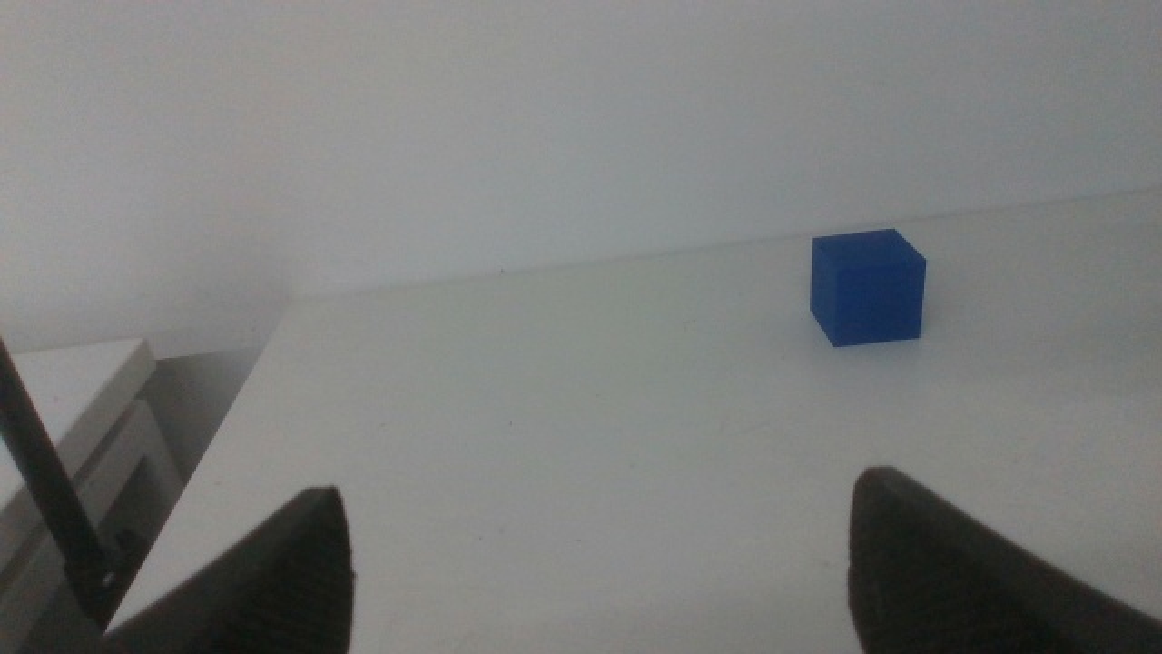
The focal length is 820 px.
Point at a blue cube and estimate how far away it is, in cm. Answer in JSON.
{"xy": [866, 287], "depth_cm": 47.6}
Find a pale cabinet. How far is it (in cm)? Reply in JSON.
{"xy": [73, 436], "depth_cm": 52.8}
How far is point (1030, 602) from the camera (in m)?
0.08
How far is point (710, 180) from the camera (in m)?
0.64
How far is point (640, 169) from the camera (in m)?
0.63
